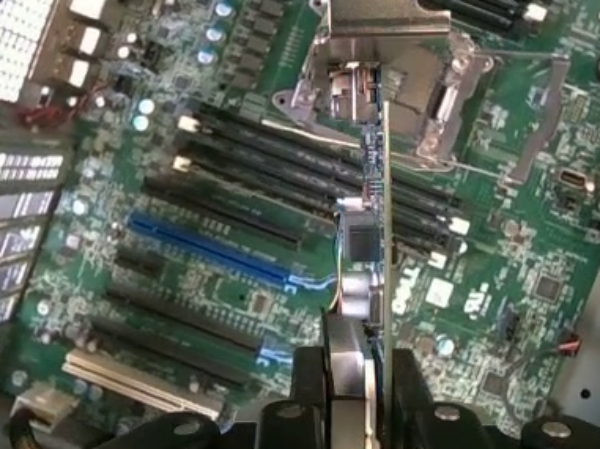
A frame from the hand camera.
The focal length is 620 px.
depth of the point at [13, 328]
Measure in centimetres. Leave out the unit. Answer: 34.6
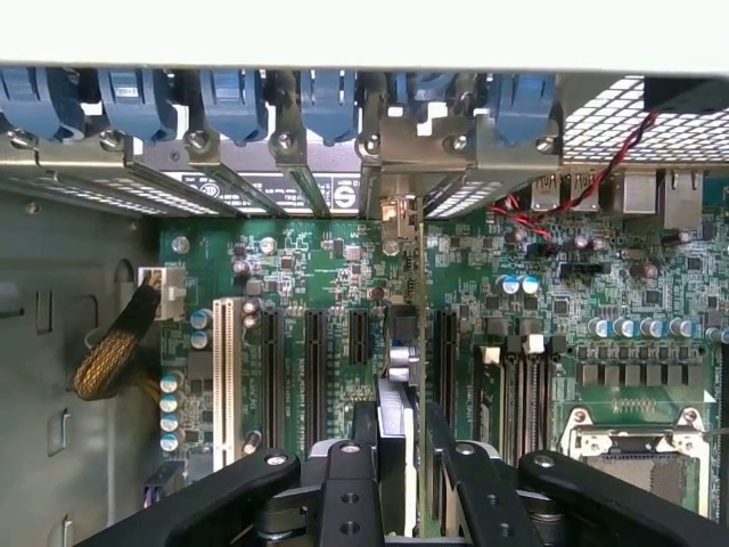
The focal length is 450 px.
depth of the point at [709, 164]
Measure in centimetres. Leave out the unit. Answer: 18.1
